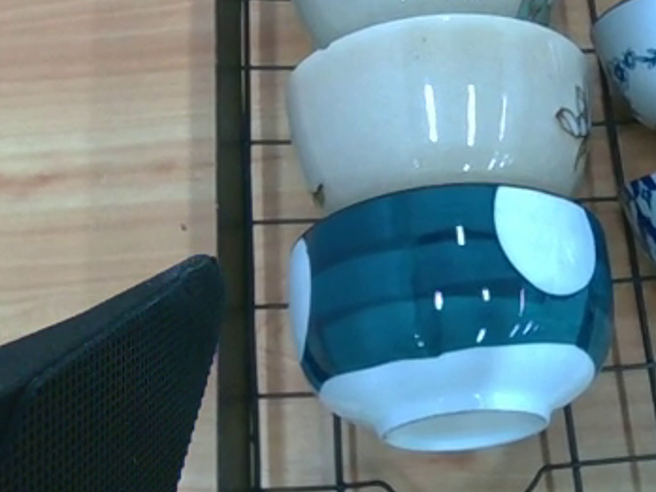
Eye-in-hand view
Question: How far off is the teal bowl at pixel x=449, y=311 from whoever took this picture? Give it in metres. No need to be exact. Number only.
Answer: 0.24

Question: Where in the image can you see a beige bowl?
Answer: x=442, y=112

